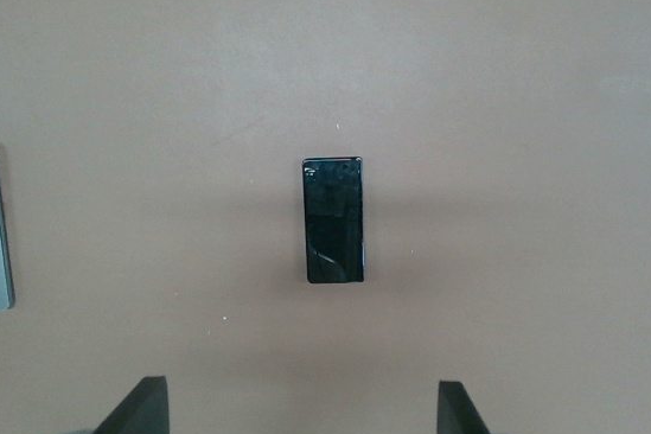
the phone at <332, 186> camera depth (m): 0.556
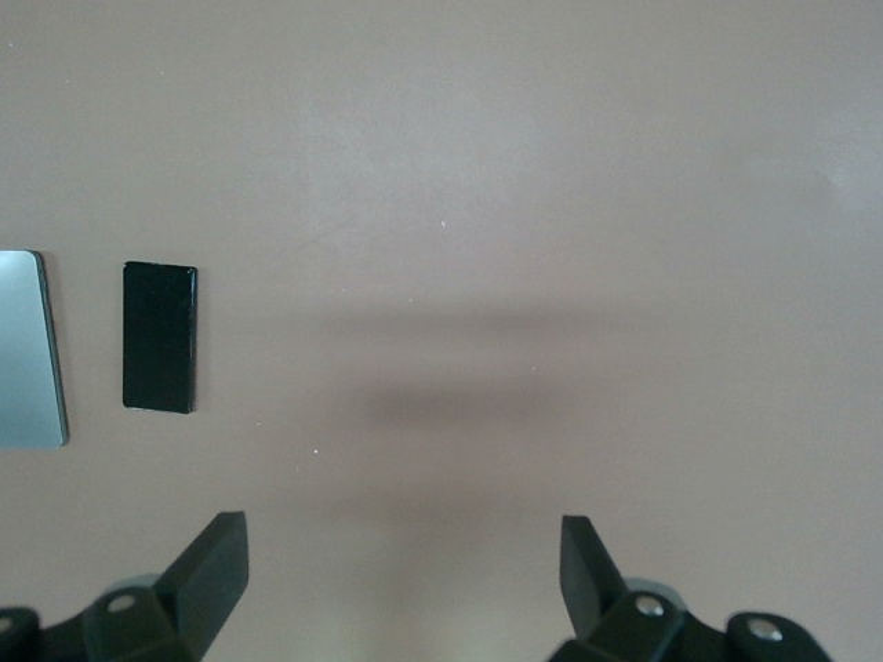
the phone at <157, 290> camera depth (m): 0.549
